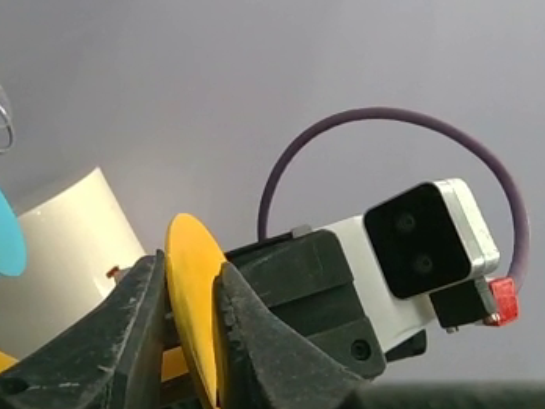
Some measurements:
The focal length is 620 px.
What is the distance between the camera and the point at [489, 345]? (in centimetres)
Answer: 79.7 cm
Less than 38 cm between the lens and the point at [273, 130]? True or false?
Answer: false
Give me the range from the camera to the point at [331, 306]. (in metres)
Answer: 0.245 m
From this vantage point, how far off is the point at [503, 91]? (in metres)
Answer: 0.780 m
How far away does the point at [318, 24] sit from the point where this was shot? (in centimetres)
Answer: 82.1 cm
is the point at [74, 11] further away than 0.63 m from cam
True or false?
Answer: true
